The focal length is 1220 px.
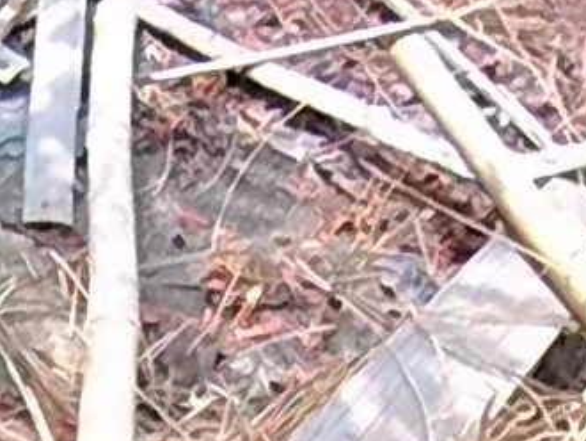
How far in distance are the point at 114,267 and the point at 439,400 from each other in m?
0.270

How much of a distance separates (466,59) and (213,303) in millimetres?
484

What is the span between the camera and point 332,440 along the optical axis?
0.831m

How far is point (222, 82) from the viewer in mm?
1320

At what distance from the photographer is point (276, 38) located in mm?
1417

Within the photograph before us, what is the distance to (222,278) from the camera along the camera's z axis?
109.6 centimetres

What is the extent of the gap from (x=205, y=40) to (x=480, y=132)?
1.315 feet

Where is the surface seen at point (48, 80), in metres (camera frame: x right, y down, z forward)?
(-0.246, -0.140, 1.234)

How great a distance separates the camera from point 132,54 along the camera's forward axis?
1304 millimetres

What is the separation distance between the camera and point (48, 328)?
1016mm

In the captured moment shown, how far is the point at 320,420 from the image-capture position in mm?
843

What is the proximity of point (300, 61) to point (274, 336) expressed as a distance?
0.449 m

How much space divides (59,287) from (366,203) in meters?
0.315

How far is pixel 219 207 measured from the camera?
46.52 inches

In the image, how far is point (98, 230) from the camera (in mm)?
990

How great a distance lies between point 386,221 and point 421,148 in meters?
0.086

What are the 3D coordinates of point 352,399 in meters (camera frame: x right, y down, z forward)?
(0.043, 0.128, 0.863)

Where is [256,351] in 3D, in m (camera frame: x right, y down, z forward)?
(-0.031, 0.112, 1.039)
